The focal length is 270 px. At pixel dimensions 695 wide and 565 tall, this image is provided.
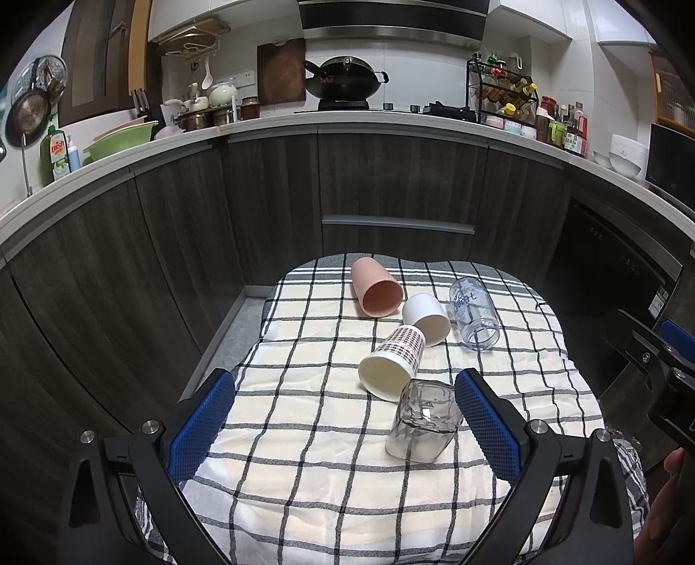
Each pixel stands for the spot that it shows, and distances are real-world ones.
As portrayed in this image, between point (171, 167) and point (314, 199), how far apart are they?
1.697ft

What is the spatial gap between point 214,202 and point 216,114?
65.4 cm

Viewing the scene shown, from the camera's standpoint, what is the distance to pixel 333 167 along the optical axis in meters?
0.847

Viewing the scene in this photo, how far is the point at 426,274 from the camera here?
55.6 cm

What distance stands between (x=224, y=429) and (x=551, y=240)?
1.241 m

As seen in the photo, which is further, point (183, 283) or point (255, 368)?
point (183, 283)

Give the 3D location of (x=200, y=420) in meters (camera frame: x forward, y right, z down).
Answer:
(0.071, -0.047, 0.041)

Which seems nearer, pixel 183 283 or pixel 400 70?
pixel 183 283

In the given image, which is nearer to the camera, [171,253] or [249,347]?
[171,253]

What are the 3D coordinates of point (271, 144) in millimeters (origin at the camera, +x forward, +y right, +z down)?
(806, -257, -525)

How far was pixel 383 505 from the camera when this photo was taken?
212 mm

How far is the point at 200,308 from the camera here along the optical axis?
0.844 metres

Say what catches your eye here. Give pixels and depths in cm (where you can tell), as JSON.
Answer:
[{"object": "white cup", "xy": [426, 318], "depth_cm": 36.2}, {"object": "clear plastic cup", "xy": [473, 313]}, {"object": "smoky square glass", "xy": [423, 419]}, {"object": "checked cloth", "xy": [303, 434], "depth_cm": 28.4}, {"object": "pink cup", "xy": [375, 293]}, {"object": "checked paper cup", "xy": [393, 363], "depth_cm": 29.1}]

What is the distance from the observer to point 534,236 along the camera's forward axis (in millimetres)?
876

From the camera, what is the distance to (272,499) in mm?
214

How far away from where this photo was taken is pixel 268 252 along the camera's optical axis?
1.087m

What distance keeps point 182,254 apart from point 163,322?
0.223 metres

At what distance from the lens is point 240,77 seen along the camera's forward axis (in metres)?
1.024
